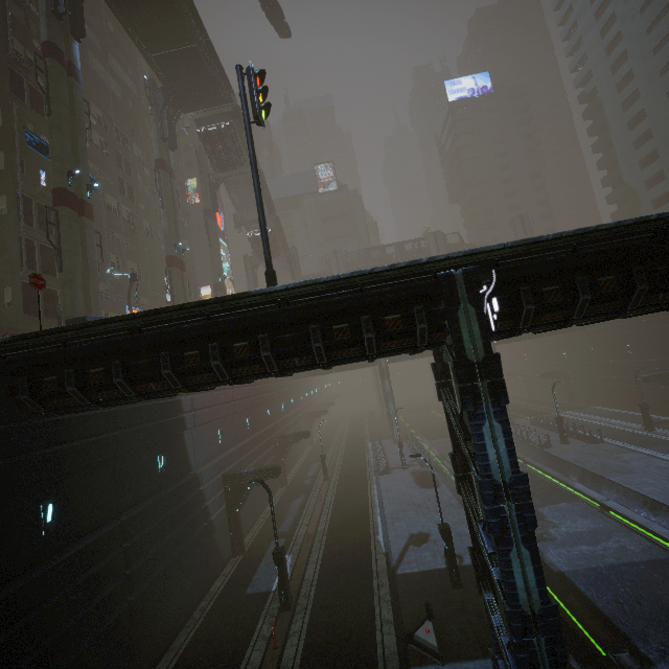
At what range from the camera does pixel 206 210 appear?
127 ft

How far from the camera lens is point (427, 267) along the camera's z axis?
8359 millimetres

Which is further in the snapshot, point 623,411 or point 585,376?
point 585,376

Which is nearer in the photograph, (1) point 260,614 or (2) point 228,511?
(1) point 260,614

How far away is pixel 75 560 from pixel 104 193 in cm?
3271

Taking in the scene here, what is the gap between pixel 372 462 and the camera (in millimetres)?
35719

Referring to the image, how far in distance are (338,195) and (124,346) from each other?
7059 centimetres

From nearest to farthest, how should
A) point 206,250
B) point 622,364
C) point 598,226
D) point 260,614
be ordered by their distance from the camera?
point 598,226 → point 260,614 → point 622,364 → point 206,250

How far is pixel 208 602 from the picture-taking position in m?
16.3

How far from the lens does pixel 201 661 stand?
42.0ft

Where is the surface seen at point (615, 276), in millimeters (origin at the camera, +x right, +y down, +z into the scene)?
(6870, -1420, 8188)

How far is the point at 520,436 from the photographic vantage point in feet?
115

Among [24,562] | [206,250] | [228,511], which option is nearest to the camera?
[24,562]

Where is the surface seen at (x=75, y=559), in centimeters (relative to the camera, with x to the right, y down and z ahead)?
(-799, 696, 1034)

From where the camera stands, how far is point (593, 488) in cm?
2302

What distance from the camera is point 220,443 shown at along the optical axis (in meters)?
21.9

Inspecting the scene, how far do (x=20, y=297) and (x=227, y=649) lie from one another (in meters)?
21.9

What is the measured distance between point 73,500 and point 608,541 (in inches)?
959

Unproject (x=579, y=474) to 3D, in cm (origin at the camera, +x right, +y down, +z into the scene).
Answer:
(1829, 1041, 2495)

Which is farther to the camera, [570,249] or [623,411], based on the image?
[623,411]

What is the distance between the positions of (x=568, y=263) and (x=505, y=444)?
4.67 m

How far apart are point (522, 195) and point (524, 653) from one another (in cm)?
7932

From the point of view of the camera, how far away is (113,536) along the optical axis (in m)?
11.9
